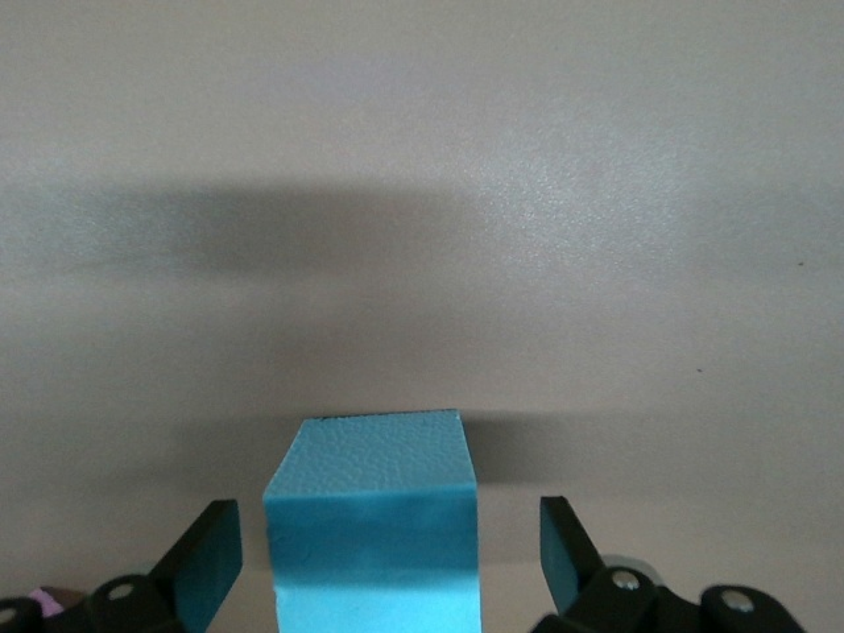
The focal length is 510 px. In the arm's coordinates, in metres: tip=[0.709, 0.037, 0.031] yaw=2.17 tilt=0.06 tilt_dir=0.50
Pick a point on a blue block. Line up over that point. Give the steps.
Blue block: pixel (371, 497)
Spot straight below the gripper: (391, 504)
Error right in the picture ≈ -0.004 m
Error up in the picture ≈ 0.016 m
Picture right, in the arm's axes = (cos(yaw), sin(yaw)) = (cos(2.17), sin(2.17)) = (-0.564, 0.826)
Picture up, in the arm's axes = (-sin(yaw), cos(yaw)) = (-0.826, -0.564)
Move = error right × picture right + error up × picture up = -0.004 × (-0.564, 0.826) + 0.016 × (-0.826, -0.564) = (-0.011, -0.012) m
Target = tip + move = (0.709, 0.037) + (-0.011, -0.012) = (0.698, 0.025) m
Distance to move = √((-0.011)² + (-0.012)²) = 0.016 m
Already lined up (within 0.02 m)? 0.016 < 0.02, so yes
